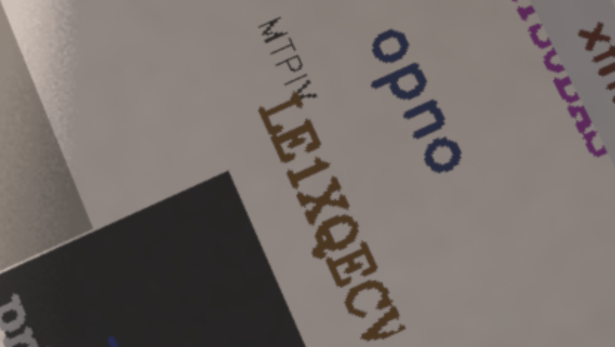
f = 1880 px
Q1. i need the depth for point column 363, row 221
I need it in inches. Reply in plain English.
A1. 21.5 inches or so.

Q2. In this picture, how far from the camera is point column 483, row 180? I need it in inches. Reply in plain English.
A2. Looks like 21.5 inches.

Q3. how far between point column 240, row 20 and point column 200, row 273
I need it in inches. Reply in plain English.
A3. I get 3.1 inches.

Q4. Range to point column 82, row 266? I need it in inches. Reply in plain English.
A4. Estimated at 21.9 inches.

Q5. 9 inches — is point column 200, row 273 closer than that to the camera? Return a boolean.
A5. false

Q6. What's the depth of point column 240, row 20 in this frame? I need it in inches. Reply in plain English.
A6. I'd say 22.5 inches.

Q7. Give the 3D distance separating point column 82, row 266 and point column 363, row 221. I need it in inches. Reply in plain English.
A7. Around 3.3 inches, point to point.

Q8. What's the depth of point column 504, row 5 in this frame? I need it in inches. Reply in plain English.
A8. 22.1 inches, roughly.

